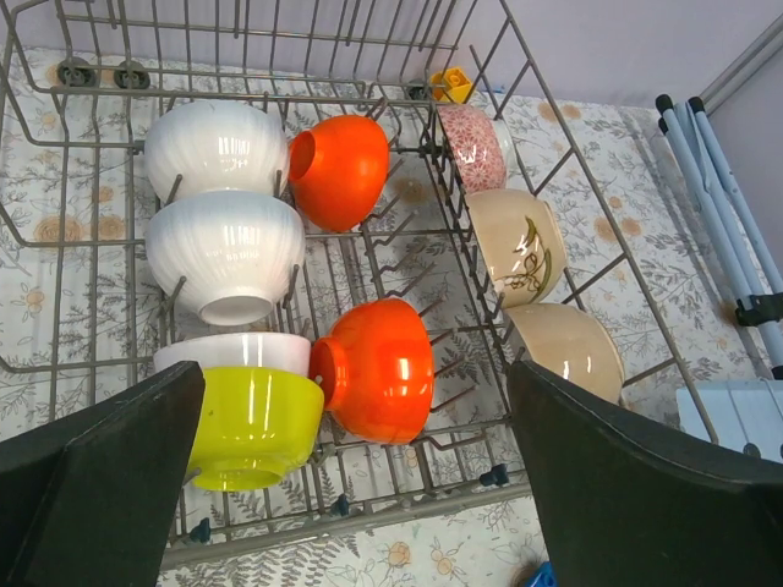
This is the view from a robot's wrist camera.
Q: For the orange bowl near [372, 361], what's the left/right correction for the gripper? Tell me briefly.
A: 0.7cm right to line up with the orange bowl near [372, 361].
Q: What is the distance that the fingertips are from the white bowl near [224, 235]? Tell me briefly.
A: 22.9cm.
Q: I need to know whether the yellow-green bowl near [264, 402] is less than 30cm from the hand's fingertips. Write 1 for yes and 0 for no.
A: 1
